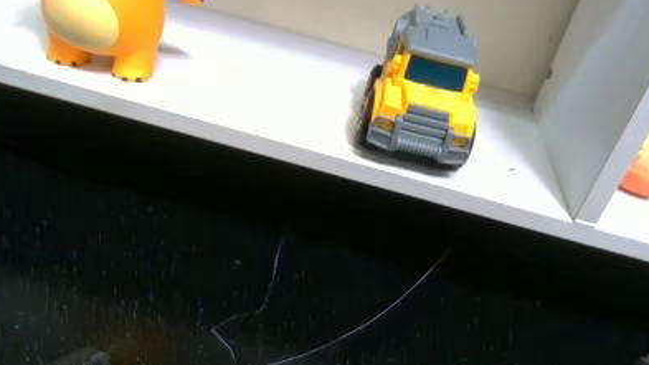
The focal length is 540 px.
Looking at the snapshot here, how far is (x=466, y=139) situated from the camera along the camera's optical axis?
0.932 feet

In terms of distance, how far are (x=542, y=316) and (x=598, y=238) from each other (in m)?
0.09

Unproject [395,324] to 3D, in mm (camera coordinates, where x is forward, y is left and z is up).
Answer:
(329, -45, -89)

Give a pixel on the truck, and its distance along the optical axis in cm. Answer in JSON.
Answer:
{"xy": [425, 85], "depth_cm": 28.6}

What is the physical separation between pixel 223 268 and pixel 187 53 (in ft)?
0.50

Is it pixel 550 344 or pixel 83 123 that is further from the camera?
pixel 83 123

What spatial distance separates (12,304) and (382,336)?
0.21 m

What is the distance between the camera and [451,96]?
283mm

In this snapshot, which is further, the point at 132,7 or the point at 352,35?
the point at 352,35

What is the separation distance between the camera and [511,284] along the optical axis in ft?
1.27

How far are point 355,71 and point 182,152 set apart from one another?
0.514ft

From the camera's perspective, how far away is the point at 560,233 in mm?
297

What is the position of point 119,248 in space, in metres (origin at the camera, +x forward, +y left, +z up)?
(0.339, 0.129, -0.042)

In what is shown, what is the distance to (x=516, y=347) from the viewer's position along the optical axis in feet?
1.09

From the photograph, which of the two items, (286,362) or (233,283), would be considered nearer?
(286,362)

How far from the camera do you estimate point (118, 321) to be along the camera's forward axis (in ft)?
0.94

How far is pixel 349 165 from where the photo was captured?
0.991 feet

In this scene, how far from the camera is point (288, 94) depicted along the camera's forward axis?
1.174ft
